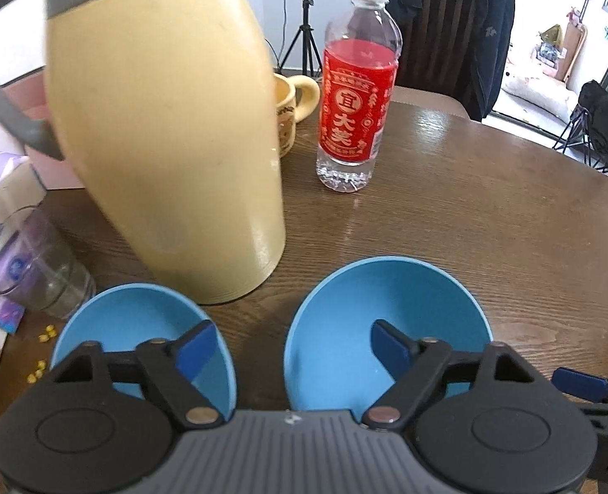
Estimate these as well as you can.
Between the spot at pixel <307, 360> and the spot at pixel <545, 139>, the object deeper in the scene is the spot at pixel <545, 139>.
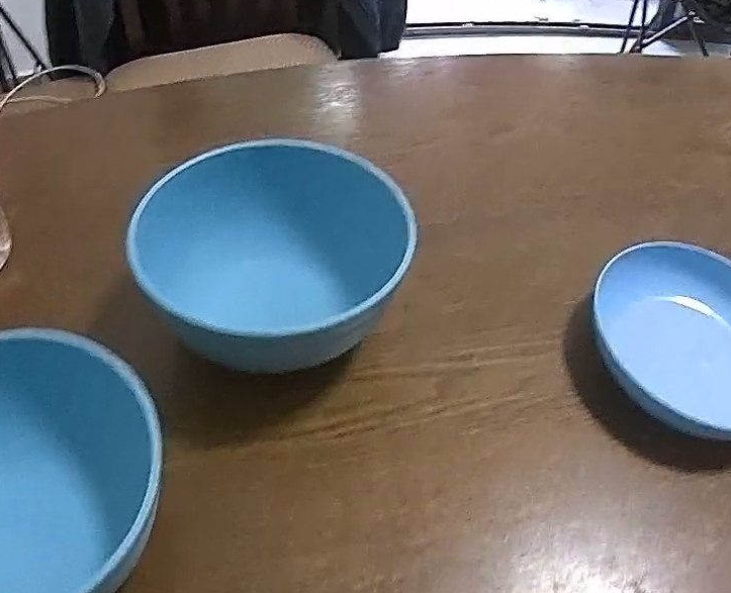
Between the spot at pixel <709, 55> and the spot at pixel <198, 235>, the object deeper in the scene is the spot at pixel <709, 55>.
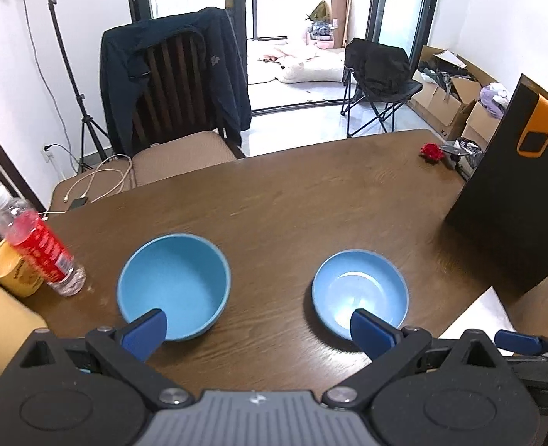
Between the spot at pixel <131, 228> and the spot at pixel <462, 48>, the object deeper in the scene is the spot at pixel <462, 48>.
